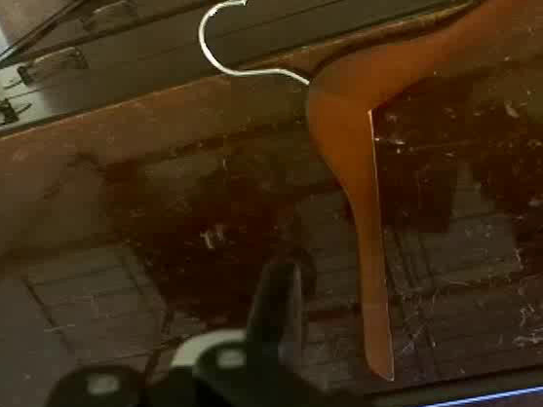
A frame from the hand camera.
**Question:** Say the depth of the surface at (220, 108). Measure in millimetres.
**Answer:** 487 millimetres

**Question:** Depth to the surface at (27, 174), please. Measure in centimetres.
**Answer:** 54.0 centimetres

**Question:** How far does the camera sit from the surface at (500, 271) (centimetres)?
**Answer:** 52.7 centimetres

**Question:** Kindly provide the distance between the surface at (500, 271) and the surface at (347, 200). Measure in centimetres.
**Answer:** 13.1 centimetres

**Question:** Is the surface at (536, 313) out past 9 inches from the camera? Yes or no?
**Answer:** Yes

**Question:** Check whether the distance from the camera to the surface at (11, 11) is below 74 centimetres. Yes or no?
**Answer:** No

